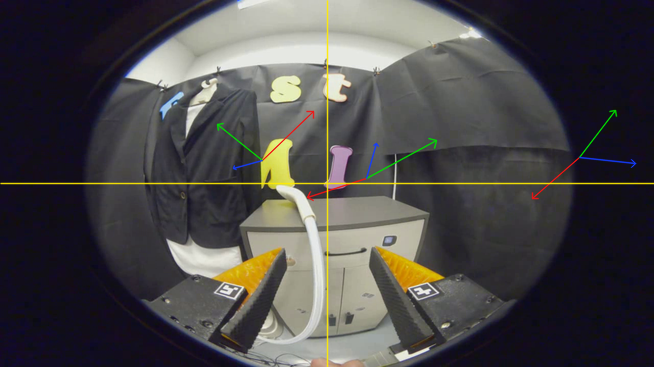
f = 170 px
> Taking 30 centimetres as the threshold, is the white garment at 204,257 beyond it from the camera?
Yes.
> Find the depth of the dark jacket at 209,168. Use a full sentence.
Relative to the camera, the dark jacket at 209,168 sits at a depth of 39.7 centimetres.
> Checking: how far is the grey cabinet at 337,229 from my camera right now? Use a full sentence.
The estimated depth of the grey cabinet at 337,229 from the camera is 39.4 centimetres.
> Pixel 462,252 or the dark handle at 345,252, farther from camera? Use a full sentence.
Seen from the camera, of pixel 462,252 and the dark handle at 345,252 the further one is pixel 462,252.
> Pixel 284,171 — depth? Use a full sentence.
Relative to the camera, pixel 284,171 sits at a depth of 92.4 centimetres.
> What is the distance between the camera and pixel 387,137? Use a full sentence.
The distance from the camera to pixel 387,137 comes out to 96.0 centimetres.
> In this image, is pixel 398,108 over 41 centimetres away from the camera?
Yes.
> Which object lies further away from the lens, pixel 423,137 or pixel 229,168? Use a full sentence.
Between pixel 423,137 and pixel 229,168, the more distant from the lens is pixel 423,137.
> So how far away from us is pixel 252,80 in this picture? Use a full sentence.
The distance from the camera to pixel 252,80 comes out to 77.2 centimetres.
